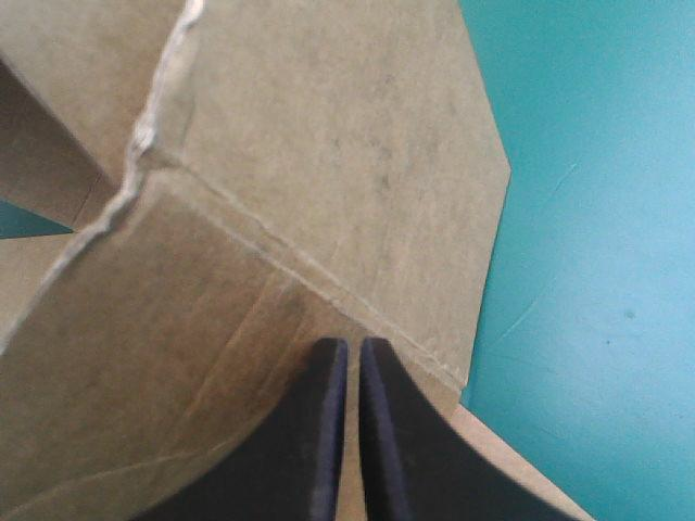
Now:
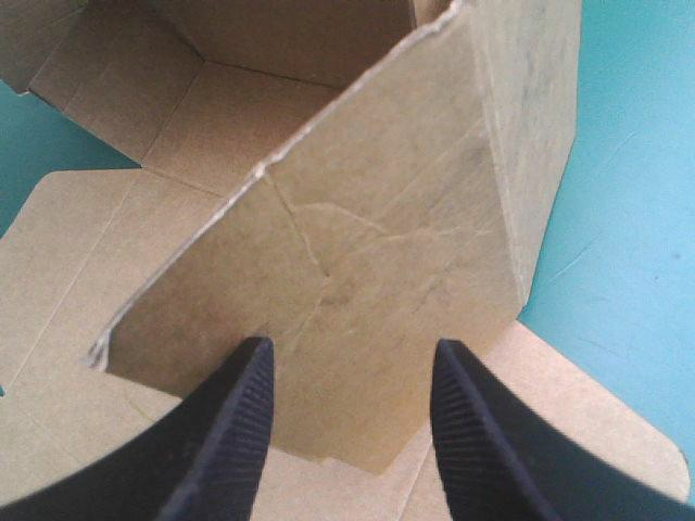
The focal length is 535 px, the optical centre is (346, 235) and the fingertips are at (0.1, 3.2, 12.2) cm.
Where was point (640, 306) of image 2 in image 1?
[590, 379]
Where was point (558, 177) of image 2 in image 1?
[492, 227]
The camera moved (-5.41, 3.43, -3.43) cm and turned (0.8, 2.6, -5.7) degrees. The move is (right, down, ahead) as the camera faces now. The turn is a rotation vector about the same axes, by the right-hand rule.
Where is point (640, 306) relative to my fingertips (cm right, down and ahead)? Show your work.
Same point in image 1: (590, 379)
Lens distortion: small
Corrected for the turn = (590, 379) rotated by (-0.8, -2.6, 5.7) degrees = (547, 406)
Shift in y = 406 - 306 = 100 px
Pixels from centre = 406 - 235 = 171 px
Depth = (focal length * move down - pixels from centre * move ahead) / shift = (535 * 3.43 - 171 * (-3.43)) / 100 = (1835.05 - (-586.53)) / 100 = 2421.58 / 100 = 24.2 cm
Right of the camera ~ 13.1 cm
Down from the camera ~ 3.2 cm
Offset = (right, down, depth) - fingertips = (13.1, 3.2, 24.2) - (0.1, 3.2, 12.2) = (13.0, 0.0, 12.0) cm
Would closing now pinch that exact spot? no
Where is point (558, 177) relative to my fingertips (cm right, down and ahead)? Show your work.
Same point in image 1: (492, 227)
Lens distortion: small
Corrected for the turn = (492, 227) rotated by (-0.8, -2.6, 5.7) degrees = (466, 248)
Shift in x = 466 - 558 = -92 px
Pixels from centre = 466 - 346 = 120 px
Depth = (focal length * move right - pixels from centre * move ahead) / shift = (535 * (-5.41) - 120 * (-3.43)) / (-92) = (-2894.35 - (-411.6)) / (-92) = -2482.75 / (-92) = 27.0 cm
Right of the camera = (x - centre x) * depth / focal length = (558 - 346) * 27.0 / 535 = 10.7 cm
Down from the camera = (y - centre y) * depth / focal length = (177 - 235) * 27.0 / 535 = -2.9 cm
Offset = (right, down, depth) - fingertips = (10.7, -2.9, 27.0) - (0.1, 3.2, 12.2) = (10.6, -6.1, 14.8) cm
Would closing now pinch that exact spot? no
